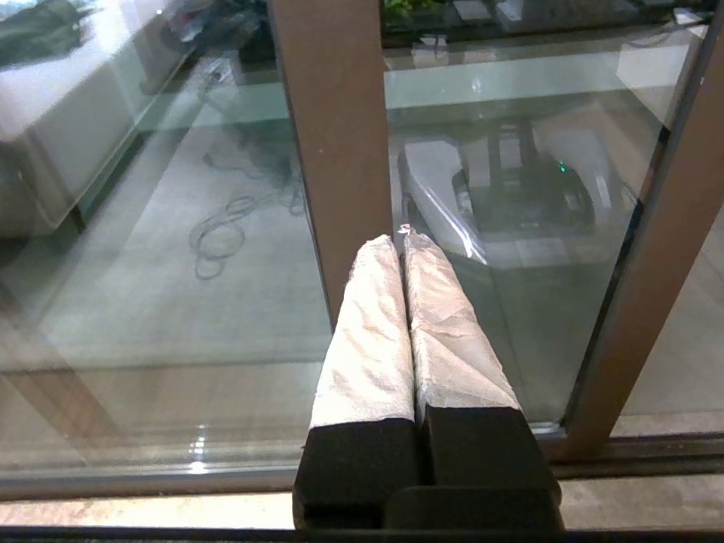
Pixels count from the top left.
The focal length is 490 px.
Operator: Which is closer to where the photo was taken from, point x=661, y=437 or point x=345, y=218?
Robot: Point x=345, y=218.
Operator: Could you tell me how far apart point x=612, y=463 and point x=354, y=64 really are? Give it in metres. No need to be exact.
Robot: 1.02 m.
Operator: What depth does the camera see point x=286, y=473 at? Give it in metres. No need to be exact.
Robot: 1.03 m.
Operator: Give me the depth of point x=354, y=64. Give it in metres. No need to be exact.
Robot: 0.34 m.
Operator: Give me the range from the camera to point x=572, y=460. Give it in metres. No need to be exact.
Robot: 1.04 m.
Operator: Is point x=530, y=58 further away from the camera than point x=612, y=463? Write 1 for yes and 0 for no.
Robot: 0
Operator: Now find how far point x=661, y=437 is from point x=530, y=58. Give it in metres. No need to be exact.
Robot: 0.97 m.
